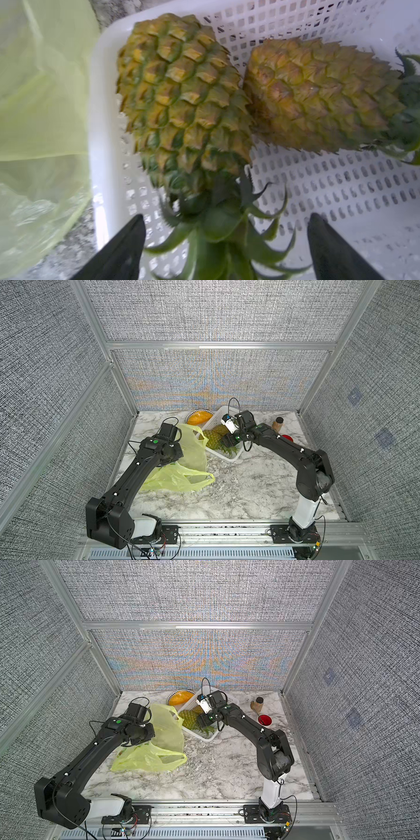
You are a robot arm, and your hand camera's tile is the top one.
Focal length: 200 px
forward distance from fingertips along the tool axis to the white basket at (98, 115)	75 mm
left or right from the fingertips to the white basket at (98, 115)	Left
